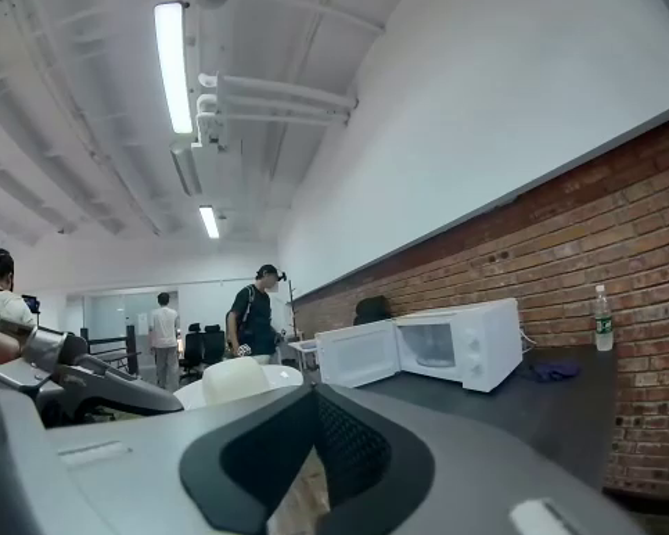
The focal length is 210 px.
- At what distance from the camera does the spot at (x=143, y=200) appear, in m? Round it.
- 2.78 m
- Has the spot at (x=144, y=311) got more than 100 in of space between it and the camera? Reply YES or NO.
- YES
